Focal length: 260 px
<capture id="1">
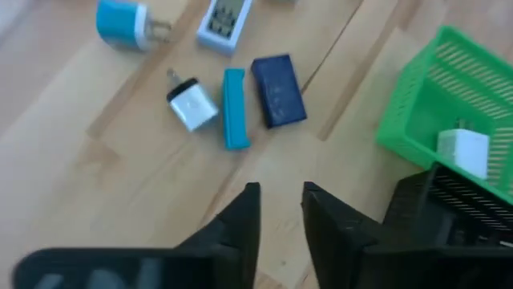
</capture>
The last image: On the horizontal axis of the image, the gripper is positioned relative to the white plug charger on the left.
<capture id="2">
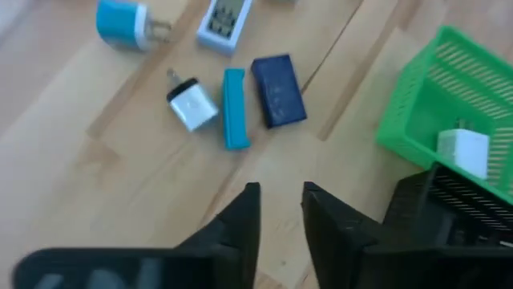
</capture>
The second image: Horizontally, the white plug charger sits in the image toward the right.
